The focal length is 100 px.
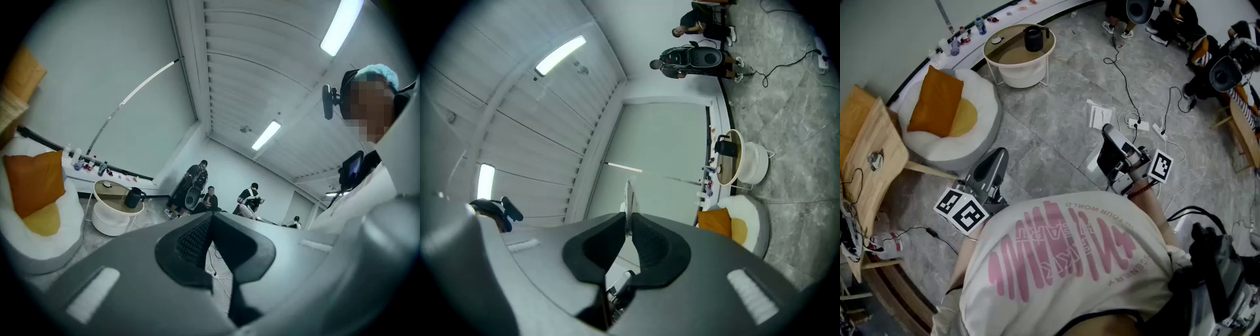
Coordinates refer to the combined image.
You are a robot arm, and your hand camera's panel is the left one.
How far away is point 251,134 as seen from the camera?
2613 millimetres

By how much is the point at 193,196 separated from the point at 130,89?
227.6 cm

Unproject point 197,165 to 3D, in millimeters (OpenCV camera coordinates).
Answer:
(-308, 2, 2341)

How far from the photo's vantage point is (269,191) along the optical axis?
10.360 feet

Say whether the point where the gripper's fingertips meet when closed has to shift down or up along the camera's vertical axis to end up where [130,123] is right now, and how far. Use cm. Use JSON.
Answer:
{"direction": "up", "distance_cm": 68.1}

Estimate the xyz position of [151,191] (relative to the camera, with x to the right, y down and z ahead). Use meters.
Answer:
(-1.456, 0.654, 2.201)

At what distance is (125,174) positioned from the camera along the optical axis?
59.58 inches

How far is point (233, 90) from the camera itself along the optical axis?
1.731 m

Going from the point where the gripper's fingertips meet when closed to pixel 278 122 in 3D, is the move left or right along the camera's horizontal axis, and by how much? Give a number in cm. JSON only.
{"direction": "right", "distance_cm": 115.9}

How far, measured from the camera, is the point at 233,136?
3.219m

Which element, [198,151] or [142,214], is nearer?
[142,214]

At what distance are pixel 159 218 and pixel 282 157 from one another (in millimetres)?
3621

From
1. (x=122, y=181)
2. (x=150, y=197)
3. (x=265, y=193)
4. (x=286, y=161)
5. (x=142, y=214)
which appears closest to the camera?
(x=122, y=181)

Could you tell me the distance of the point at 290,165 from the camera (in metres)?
2.705

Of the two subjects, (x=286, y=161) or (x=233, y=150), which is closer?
(x=286, y=161)

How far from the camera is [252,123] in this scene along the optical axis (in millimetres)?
2242

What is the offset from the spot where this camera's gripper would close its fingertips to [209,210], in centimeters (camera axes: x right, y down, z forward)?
(-3.9, 122.8, 253.2)

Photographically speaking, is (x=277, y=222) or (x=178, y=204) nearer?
(x=178, y=204)

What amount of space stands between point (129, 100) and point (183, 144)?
1752 millimetres

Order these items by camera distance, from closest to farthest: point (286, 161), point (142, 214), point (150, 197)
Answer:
point (142, 214)
point (150, 197)
point (286, 161)

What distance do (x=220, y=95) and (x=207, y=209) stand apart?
2.935m

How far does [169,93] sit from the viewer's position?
59.07 inches

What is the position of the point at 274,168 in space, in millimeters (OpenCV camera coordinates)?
(2325, 101, 3248)

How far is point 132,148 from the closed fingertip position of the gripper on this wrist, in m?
1.927

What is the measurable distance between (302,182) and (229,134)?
3046 mm

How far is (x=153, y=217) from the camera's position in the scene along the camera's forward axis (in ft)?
5.414

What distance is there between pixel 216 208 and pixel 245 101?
282.6 centimetres
